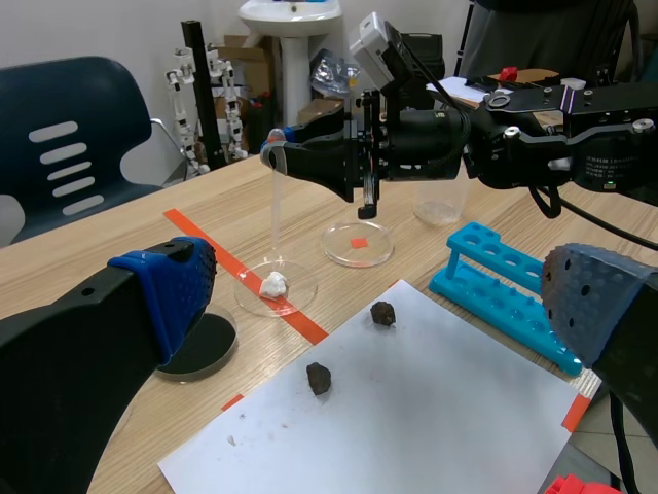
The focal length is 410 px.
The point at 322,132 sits 13.8 inches from the camera.
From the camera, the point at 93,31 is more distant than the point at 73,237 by 31.7 inches.
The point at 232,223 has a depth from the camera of 21.9 inches.
